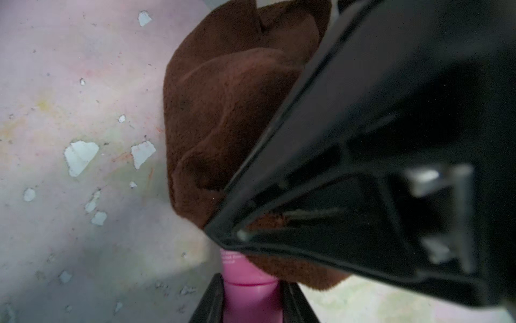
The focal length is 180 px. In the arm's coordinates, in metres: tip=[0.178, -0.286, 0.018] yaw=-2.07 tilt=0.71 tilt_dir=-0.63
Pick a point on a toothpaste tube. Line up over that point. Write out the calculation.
Toothpaste tube: at (250, 296)
Spot straight below the gripper: (252, 274)
Error right in the image ≈ -0.002 m
Error up in the image ≈ -0.005 m
Image right, in the arm's axes = (cos(yaw), sin(yaw)) = (cos(-2.07), sin(-2.07)) = (-0.479, -0.878)
Image up, in the arm's axes = (-sin(yaw), cos(yaw)) = (0.878, -0.479)
Move = error right × image right + error up × image up = -0.002 × (-0.479, -0.878) + (-0.005) × (0.878, -0.479) = (-0.003, 0.004) m
Goal = tip + move = (0.178, -0.286) + (-0.003, 0.004) = (0.175, -0.282) m
Length of the move = √((-0.003)² + 0.004²) = 0.005 m
Lined up already (within 0.02 m)? 0.005 < 0.02, so yes
